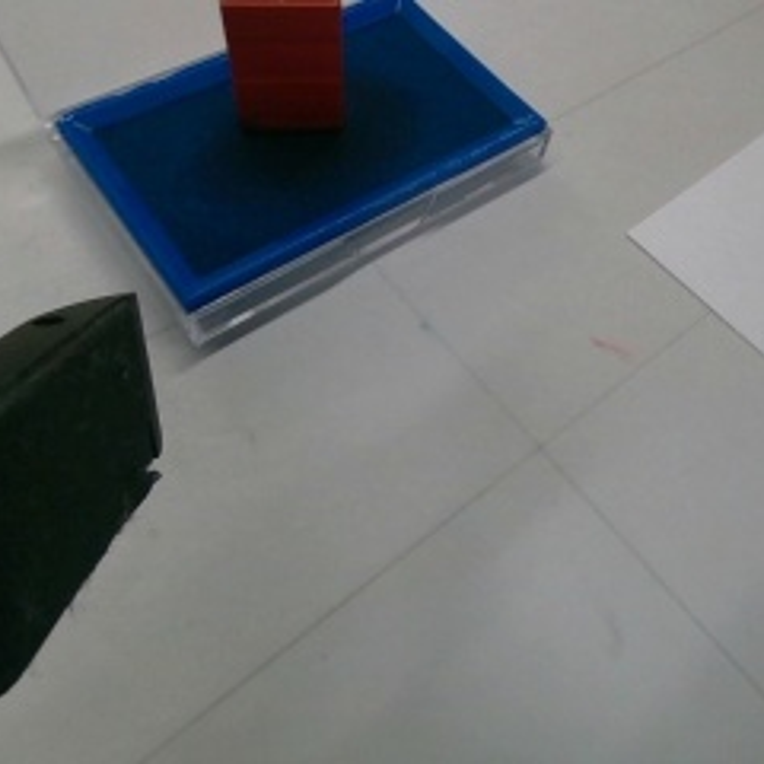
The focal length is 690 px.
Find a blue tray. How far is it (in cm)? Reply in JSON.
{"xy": [237, 198], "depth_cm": 20.4}
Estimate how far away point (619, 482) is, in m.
0.19
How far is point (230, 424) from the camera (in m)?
0.19
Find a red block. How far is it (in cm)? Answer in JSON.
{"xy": [281, 33], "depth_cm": 18.8}
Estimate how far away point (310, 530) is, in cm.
17.5
